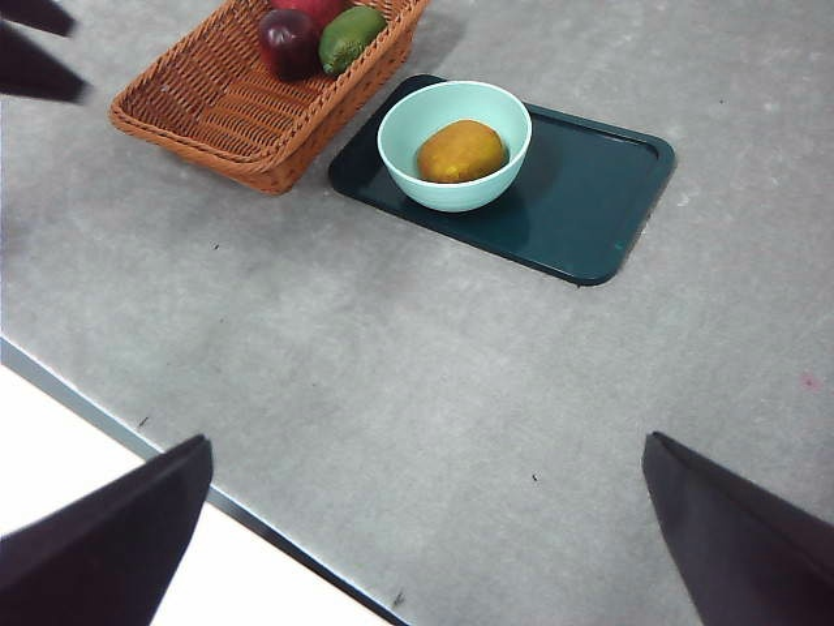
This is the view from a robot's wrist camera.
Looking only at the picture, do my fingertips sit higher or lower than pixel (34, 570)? The fingertips are higher in the picture.
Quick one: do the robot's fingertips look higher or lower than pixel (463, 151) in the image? In the image, the robot's fingertips appear lower than pixel (463, 151).
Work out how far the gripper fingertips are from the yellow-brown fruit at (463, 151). I estimate 0.374 meters.
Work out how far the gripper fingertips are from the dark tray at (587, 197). I estimate 0.398 meters.
